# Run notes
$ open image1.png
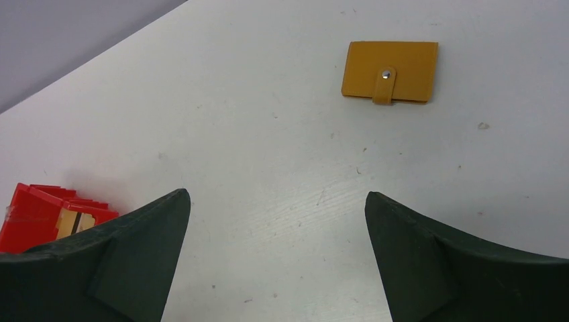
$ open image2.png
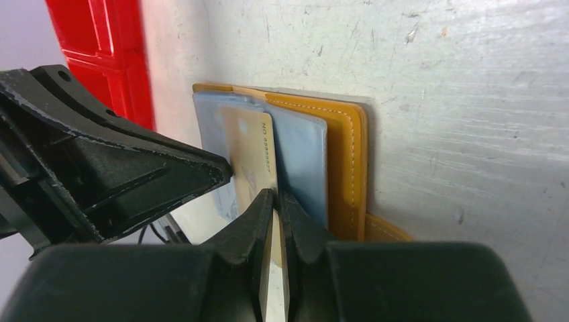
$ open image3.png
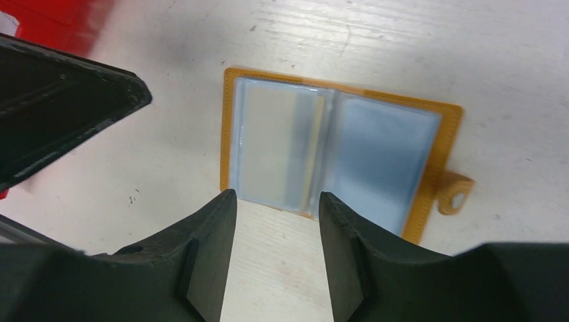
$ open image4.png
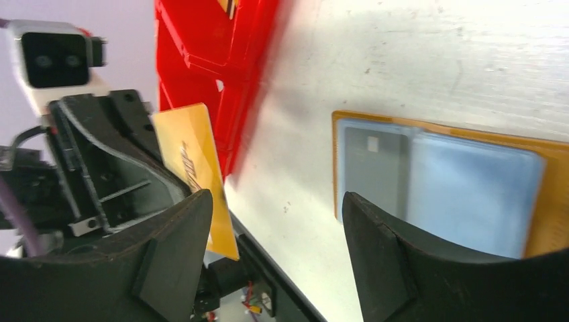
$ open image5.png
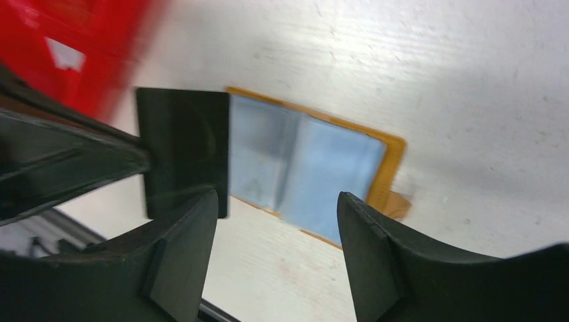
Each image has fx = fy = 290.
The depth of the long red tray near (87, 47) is 266mm.
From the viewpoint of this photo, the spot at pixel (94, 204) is 417mm away.
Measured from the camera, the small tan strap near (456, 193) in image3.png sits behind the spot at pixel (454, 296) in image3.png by 147mm.
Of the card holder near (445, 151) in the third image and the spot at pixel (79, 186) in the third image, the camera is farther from the spot at pixel (79, 186) in the third image.
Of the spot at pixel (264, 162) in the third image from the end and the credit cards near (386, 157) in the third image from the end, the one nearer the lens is the credit cards near (386, 157) in the third image from the end.
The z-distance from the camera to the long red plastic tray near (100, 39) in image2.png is 313mm.
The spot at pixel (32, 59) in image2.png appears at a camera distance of 569mm.
